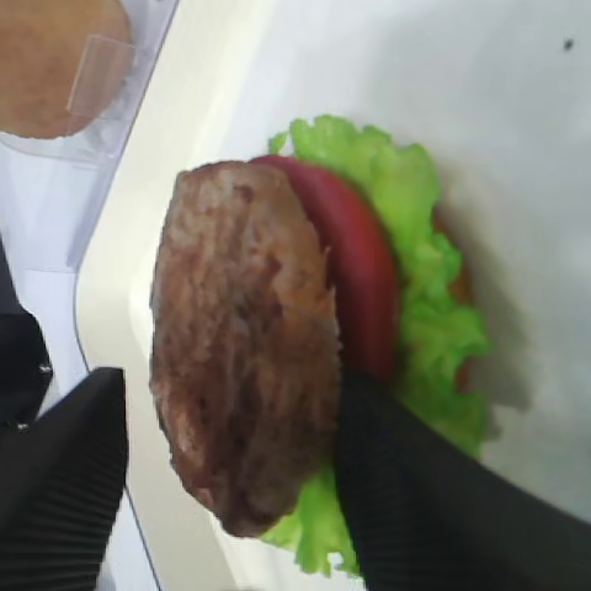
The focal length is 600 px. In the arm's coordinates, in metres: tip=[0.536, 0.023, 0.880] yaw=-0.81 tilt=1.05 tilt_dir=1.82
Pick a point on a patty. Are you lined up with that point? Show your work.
Patty: at (243, 408)
Where the gripper would land if lowered straight down: (252, 398)
Offset right in the picture ~ -0.003 m
Offset up in the picture ~ -0.002 m
Picture right, in the arm's axes = (cos(yaw), sin(yaw)) = (cos(-0.81), sin(-0.81)) = (0.689, -0.724)
Picture up, in the arm's axes = (-sin(yaw), cos(yaw)) = (0.724, 0.689)
Move = offset right * picture right + offset up * picture up = -0.003 * (0.689, -0.724) + (-0.002) * (0.724, 0.689) = (-0.004, 0.001) m
Target = tip + move = (0.536, 0.023) + (-0.004, 0.001) = (0.532, 0.024) m
Length of the move = sqrt((-0.004)**2 + 0.001**2) = 0.004 m
Lined up (within 0.02 m)? 0.004 < 0.02, so yes
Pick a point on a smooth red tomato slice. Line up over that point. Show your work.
Smooth red tomato slice: at (360, 277)
Where the gripper would land if lowered straight down: (252, 398)
Offset right in the picture ~ 0.009 m
Offset up in the picture ~ 0.025 m
Picture right, in the arm's axes = (cos(yaw), sin(yaw)) = (cos(-0.81), sin(-0.81)) = (0.689, -0.724)
Picture up, in the arm's axes = (-sin(yaw), cos(yaw)) = (0.724, 0.689)
Move = offset right * picture right + offset up * picture up = 0.009 * (0.689, -0.724) + 0.025 * (0.724, 0.689) = (0.024, 0.011) m
Target = tip + move = (0.536, 0.023) + (0.024, 0.011) = (0.560, 0.034) m
Length of the move = sqrt(0.024**2 + 0.011**2) = 0.026 m
Already lined up (within 0.02 m)? 0.026 >= 0.02, so no
